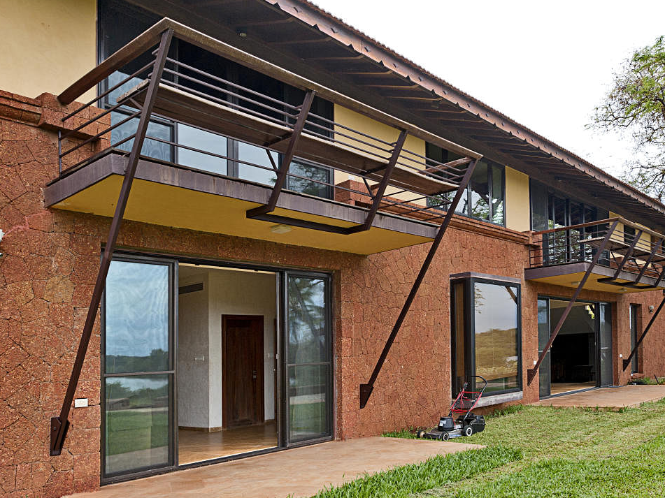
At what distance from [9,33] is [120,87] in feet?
3.70

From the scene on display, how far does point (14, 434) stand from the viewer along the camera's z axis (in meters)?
5.65

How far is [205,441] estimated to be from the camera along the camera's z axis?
9.45 meters

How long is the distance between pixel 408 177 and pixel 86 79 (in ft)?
13.7

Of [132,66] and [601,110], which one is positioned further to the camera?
[601,110]

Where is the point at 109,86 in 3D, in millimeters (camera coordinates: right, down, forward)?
(-2350, -1711, 6717)

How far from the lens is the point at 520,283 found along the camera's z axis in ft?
41.8

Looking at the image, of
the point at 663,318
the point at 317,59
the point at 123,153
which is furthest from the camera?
the point at 663,318

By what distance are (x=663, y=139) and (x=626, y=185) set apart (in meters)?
13.6

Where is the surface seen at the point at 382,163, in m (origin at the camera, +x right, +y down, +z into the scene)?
(0.61, -1.04, 7.64)

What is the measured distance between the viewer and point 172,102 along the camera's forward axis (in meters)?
5.63

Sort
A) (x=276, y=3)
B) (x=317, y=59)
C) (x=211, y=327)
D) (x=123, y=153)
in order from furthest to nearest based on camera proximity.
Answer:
1. (x=211, y=327)
2. (x=317, y=59)
3. (x=276, y=3)
4. (x=123, y=153)

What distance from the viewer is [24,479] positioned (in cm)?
566

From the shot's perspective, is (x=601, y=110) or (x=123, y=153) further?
(x=601, y=110)

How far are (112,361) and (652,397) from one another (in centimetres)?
1164

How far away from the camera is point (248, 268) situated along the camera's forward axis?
26.8 feet

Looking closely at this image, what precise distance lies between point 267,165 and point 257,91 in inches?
39.2

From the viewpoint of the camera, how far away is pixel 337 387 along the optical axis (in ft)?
29.2

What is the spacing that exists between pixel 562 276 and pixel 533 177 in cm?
230

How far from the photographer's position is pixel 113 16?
6842 mm

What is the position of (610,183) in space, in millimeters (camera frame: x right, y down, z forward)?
(6373, -1509, 14103)

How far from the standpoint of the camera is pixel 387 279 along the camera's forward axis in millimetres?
9897

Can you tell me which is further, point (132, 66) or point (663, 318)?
point (663, 318)
